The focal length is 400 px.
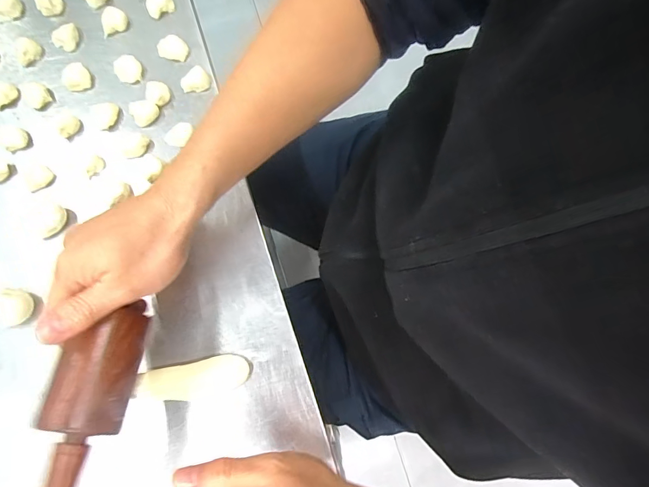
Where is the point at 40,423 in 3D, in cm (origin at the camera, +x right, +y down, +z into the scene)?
(-19.2, 12.2, 26.9)

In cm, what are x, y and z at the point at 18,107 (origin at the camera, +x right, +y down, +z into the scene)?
(-32.9, -14.6, 42.8)

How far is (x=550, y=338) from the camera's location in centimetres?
19.4

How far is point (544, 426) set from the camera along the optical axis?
8.79 inches

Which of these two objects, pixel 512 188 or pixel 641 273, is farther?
pixel 512 188

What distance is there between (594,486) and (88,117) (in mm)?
520

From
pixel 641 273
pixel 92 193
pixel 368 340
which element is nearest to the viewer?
pixel 641 273

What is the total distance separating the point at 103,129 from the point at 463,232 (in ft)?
1.296

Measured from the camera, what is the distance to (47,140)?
423 millimetres

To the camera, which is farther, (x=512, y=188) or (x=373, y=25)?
(x=373, y=25)

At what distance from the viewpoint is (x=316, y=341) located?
47.9 cm

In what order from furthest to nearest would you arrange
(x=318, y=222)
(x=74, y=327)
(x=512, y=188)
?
(x=318, y=222), (x=74, y=327), (x=512, y=188)

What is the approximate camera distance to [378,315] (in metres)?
0.382

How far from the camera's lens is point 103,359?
0.926ft

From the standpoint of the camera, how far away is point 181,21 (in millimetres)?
452

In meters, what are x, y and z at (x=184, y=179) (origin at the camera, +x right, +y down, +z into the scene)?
(-0.103, -0.047, 0.294)

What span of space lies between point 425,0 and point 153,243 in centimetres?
25.5

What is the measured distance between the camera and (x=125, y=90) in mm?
435

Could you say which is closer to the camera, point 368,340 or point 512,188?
point 512,188

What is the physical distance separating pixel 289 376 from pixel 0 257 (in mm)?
317

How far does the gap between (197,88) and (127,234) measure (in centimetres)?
22.3

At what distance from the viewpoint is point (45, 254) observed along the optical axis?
405mm

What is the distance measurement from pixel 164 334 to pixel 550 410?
1.066ft
